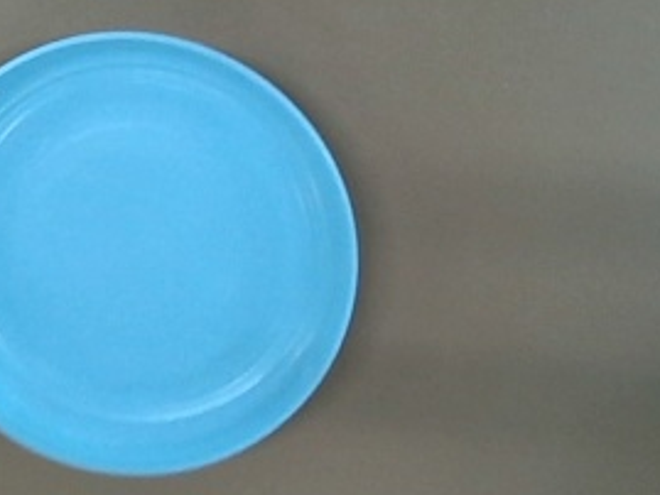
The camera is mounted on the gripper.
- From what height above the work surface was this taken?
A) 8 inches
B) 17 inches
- B)
